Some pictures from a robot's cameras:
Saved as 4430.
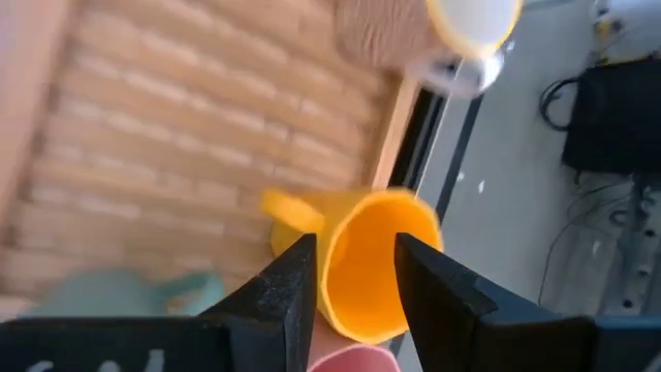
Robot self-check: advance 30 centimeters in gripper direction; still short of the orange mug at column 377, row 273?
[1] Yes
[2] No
2
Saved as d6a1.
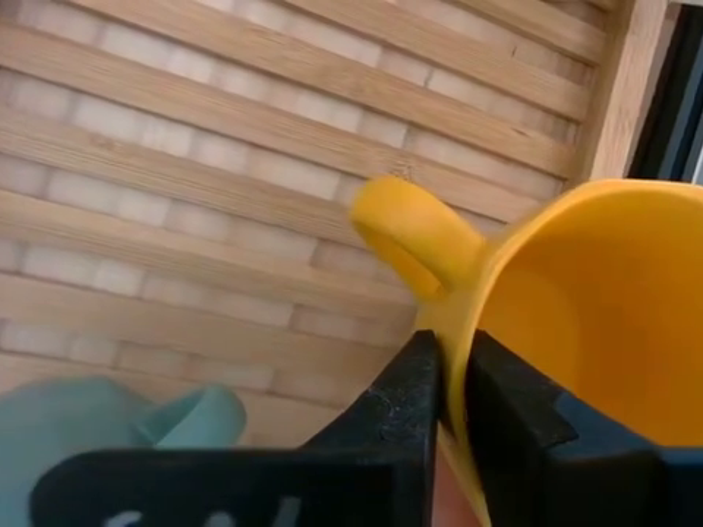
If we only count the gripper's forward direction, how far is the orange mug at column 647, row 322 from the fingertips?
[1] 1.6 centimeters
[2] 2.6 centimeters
2
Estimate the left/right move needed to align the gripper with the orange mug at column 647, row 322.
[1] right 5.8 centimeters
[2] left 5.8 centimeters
1
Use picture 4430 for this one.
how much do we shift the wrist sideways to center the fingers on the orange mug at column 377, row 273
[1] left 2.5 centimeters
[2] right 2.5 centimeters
2
